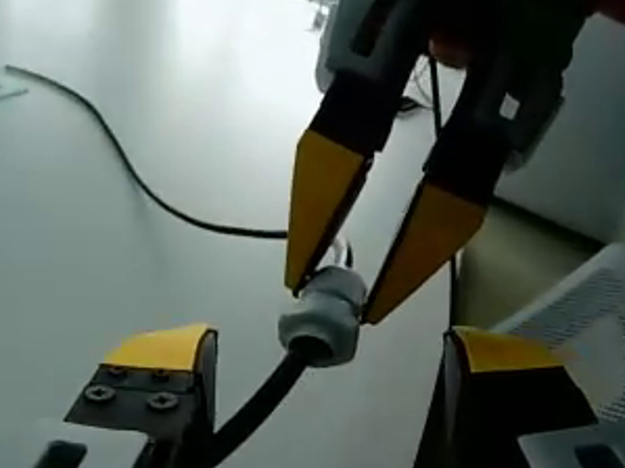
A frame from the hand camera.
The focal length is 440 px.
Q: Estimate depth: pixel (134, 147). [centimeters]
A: 47.0 cm
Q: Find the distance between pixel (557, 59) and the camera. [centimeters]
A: 12.6 cm
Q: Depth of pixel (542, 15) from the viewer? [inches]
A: 4.9 in
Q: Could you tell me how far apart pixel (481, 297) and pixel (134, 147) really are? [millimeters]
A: 1761 mm
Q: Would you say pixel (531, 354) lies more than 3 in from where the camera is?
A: yes
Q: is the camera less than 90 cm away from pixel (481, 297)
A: no
